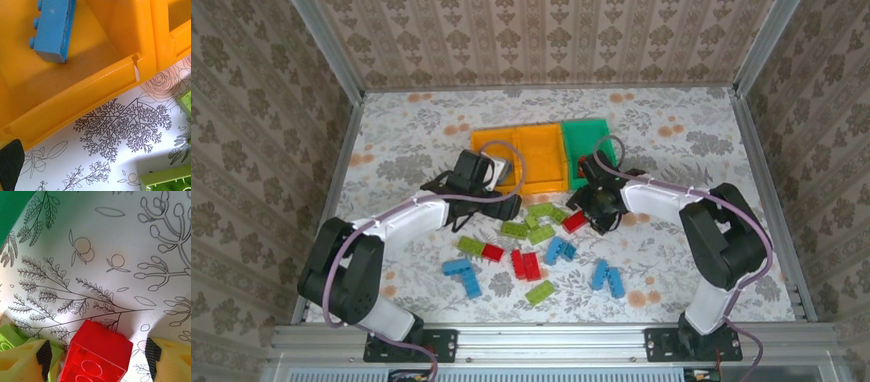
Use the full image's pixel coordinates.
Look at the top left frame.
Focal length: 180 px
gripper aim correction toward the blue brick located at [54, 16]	2 inches to the left / 2 inches up
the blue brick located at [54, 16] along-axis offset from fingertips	3 inches
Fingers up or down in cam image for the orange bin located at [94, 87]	up
